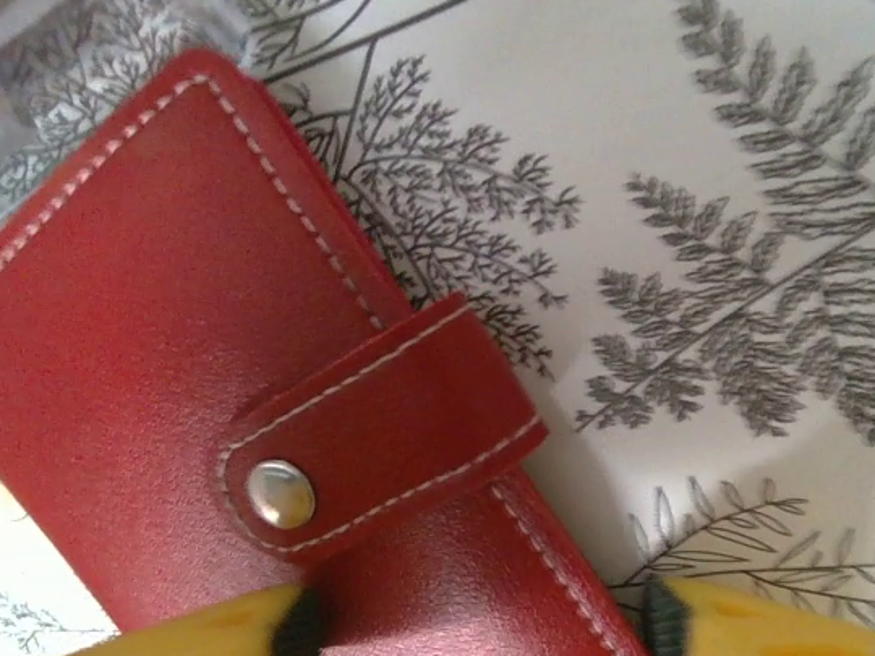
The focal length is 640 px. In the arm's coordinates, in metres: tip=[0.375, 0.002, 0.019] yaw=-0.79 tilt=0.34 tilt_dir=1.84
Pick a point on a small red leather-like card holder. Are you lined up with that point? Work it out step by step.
Small red leather-like card holder: at (185, 319)
Where the gripper would land: (481, 609)
Gap right in the image ≈ -0.038 m
Gap up in the image ≈ 0.044 m
Image right, in the arm's axes = (cos(yaw), sin(yaw)) = (cos(-0.79), sin(-0.79)) = (0.704, -0.710)
Image up, in the arm's axes = (-sin(yaw), cos(yaw)) = (0.710, 0.704)
Move = gap right × image right + gap up × image up = -0.038 × (0.704, -0.710) + 0.044 × (0.710, 0.704) = (0.004, 0.058) m
Goal = tip + move = (0.375, 0.002) + (0.004, 0.058) = (0.379, 0.060) m
Distance to move = √(0.004² + 0.058²) = 0.058 m
Lined up (within 0.02 m)? 0.058 ≥ 0.02, so no
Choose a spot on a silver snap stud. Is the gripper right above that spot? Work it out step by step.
Silver snap stud: at (279, 489)
Where the gripper would land: (481, 609)
Gap right in the image ≈ -0.024 m
Gap up in the image ≈ 0.023 m
Image right, in the arm's axes = (cos(yaw), sin(yaw)) = (cos(-0.79), sin(-0.79)) = (0.704, -0.710)
Image up, in the arm's axes = (-sin(yaw), cos(yaw)) = (0.710, 0.704)
Move = gap right × image right + gap up × image up = -0.024 × (0.704, -0.710) + 0.023 × (0.710, 0.704) = (-0.001, 0.033) m
Goal = tip + move = (0.375, 0.002) + (-0.001, 0.033) = (0.374, 0.035) m
Distance to move = √((-0.001)² + 0.033²) = 0.033 m
Lined up (within 0.02 m)? 0.033 ≥ 0.02, so no
